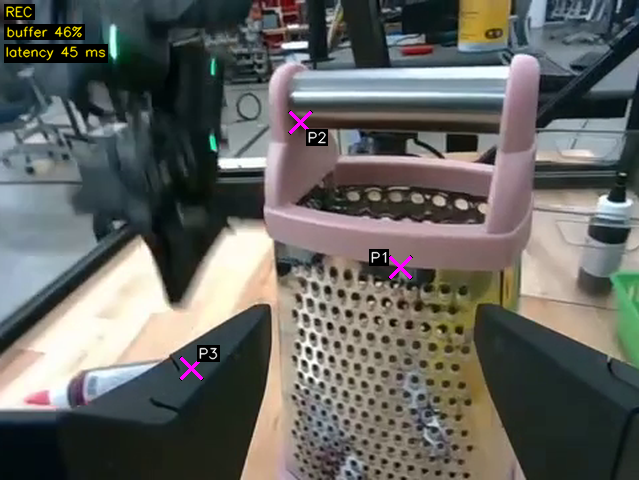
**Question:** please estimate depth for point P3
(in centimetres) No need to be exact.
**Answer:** 7

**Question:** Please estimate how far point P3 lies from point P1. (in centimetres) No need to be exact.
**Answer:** 11

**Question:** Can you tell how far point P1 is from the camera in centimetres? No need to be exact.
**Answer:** 17

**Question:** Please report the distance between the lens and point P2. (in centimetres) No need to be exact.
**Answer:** 19

